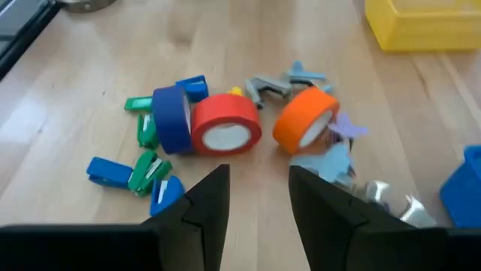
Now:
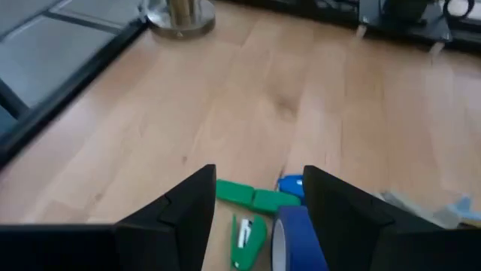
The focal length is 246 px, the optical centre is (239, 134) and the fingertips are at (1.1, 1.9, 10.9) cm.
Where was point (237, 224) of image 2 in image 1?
[142, 118]
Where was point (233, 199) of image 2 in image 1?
[139, 107]
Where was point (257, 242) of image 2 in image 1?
[155, 124]
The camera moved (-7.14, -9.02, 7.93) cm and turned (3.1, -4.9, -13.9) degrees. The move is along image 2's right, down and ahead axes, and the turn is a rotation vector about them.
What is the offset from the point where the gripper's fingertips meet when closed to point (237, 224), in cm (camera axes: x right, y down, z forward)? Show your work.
In image 1: (142, 118)
Lens distortion: small
Without the rotation = (142, 118) rotated by (-3.1, 4.9, 13.9) degrees = (171, 112)
Disparity in y = 112 - 224 = -112 px
Pixels from centre = 112 - 134 = -22 px
Depth = (focal length * move down - pixels from centre * move ahead) / disparity = (246 * (-9.02) - (-22) * 7.93) / (-112) = (-2218.92 - (-174.46)) / (-112) = -2044.46 / (-112) = 18.3 cm
Right of the camera = (x - centre x) * depth / focal length = (237 - 239) * 18.3 / 246 = -0.1 cm
Down from the camera = (y - centre y) * depth / focal length = (224 - 134) * 18.3 / 246 = 6.7 cm
Offset = (right, down, depth) - fingertips = (-0.1, 6.7, 18.3) - (1.1, 1.9, 10.9) = (-1.2, 4.8, 7.4) cm
If I closed now, would that point be between the fingertips? no
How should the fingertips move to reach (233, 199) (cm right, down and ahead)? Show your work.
In image 1: (139, 107)
Lens distortion: small
Without the rotation = (139, 107) rotated by (-3.1, 4.9, 13.9) degrees = (171, 101)
Disparity in y = 101 - 199 = -98 px
Pixels from centre = 101 - 134 = -33 px
Depth = (focal length * move down - pixels from centre * move ahead) / disparity = (246 * (-9.02) - (-33) * 7.93) / (-98) = (-2218.92 - (-261.69)) / (-98) = -1957.23 / (-98) = 20.0 cm
Right of the camera = (x - centre x) * depth / focal length = (233 - 239) * 20.0 / 246 = -0.5 cm
Down from the camera = (y - centre y) * depth / focal length = (199 - 134) * 20.0 / 246 = 5.3 cm
Offset = (right, down, depth) - fingertips = (-0.5, 5.3, 20.0) - (1.1, 1.9, 10.9) = (-1.6, 3.4, 9.1) cm
If I closed now, would that point be between the fingertips? no
